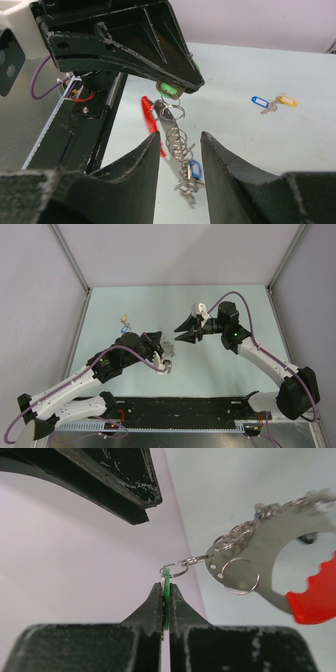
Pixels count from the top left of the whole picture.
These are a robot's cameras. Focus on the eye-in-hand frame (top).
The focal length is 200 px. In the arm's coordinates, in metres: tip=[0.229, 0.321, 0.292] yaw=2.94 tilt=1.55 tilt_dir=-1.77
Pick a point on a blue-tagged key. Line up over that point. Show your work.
Blue-tagged key: at (259, 101)
Where the gripper would land: (170, 215)
Gap right in the picture ≈ 0.228 m
Gap up in the picture ≈ 0.277 m
Picture right, in the arm's axes = (cos(yaw), sin(yaw)) = (cos(2.94), sin(2.94)) = (-0.980, 0.200)
Picture up, in the arm's axes = (-sin(yaw), cos(yaw)) = (-0.200, -0.980)
Move = gap right · picture right + gap up · picture up = 0.228 · (-0.980, 0.200) + 0.277 · (-0.200, -0.980) = (-0.279, -0.226) m
Target = tip + move = (0.229, 0.321) + (-0.279, -0.226) = (-0.050, 0.095) m
Distance to move = √((-0.279)² + (-0.226)²) = 0.359 m
Lined up before moving (within 0.02 m)? 0.359 ≥ 0.02, so no
